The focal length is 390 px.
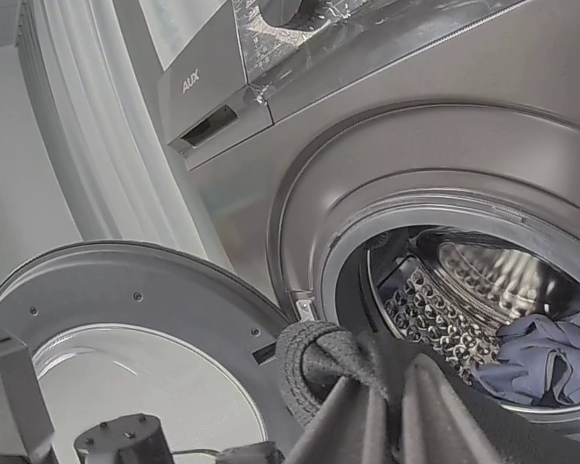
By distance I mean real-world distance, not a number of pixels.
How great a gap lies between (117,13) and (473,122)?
1779 mm

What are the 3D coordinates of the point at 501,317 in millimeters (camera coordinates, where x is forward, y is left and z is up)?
(574, -334, -152)

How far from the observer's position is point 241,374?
429 millimetres

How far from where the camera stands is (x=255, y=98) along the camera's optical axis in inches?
12.41

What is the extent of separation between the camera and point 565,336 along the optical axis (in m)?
0.383

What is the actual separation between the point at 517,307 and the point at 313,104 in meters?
0.504

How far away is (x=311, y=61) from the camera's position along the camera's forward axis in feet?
0.830

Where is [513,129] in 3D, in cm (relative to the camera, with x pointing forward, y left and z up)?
(18.6, -12.4, 5.5)

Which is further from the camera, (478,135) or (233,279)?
(233,279)

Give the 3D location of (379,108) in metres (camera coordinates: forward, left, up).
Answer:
(0.238, -0.057, 0.080)

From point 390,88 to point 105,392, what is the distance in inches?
17.16

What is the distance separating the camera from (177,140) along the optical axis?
44.9 centimetres

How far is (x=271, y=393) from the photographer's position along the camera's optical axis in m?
0.435

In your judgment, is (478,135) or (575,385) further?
(575,385)

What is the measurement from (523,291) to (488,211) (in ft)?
1.426

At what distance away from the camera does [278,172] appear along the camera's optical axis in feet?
1.130

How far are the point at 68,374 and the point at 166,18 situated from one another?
129.5 cm

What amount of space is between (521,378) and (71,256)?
20.55 inches

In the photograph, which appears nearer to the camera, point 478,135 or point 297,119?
point 478,135

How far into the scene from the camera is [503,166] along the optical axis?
203mm

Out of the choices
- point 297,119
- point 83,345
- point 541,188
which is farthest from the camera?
point 83,345

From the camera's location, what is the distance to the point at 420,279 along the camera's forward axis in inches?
25.68

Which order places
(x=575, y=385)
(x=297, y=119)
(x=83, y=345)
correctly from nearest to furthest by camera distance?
(x=297, y=119) → (x=575, y=385) → (x=83, y=345)
